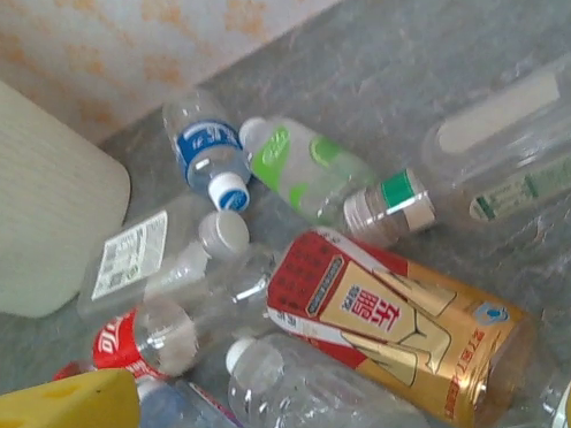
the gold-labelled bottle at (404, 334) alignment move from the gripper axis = 25 millimetres right; 69 millimetres down
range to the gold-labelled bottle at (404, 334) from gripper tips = 123 millimetres
